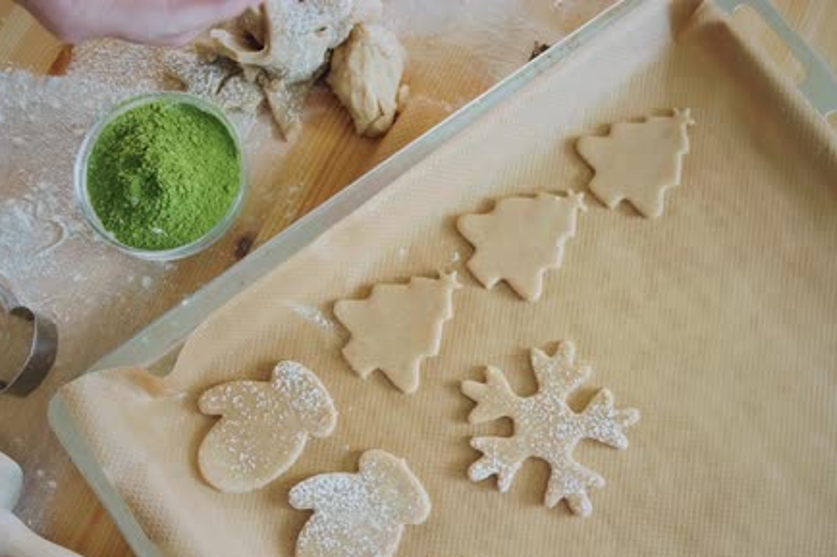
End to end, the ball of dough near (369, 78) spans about 2.1in.
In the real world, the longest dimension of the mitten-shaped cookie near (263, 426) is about 2.6in.
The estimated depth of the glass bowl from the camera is 22.2in.
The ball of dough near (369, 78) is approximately 1.4in in width.
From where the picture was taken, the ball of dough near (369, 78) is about 22.6in away.
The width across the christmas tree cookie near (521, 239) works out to 1.8in.
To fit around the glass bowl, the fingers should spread 3.2in.
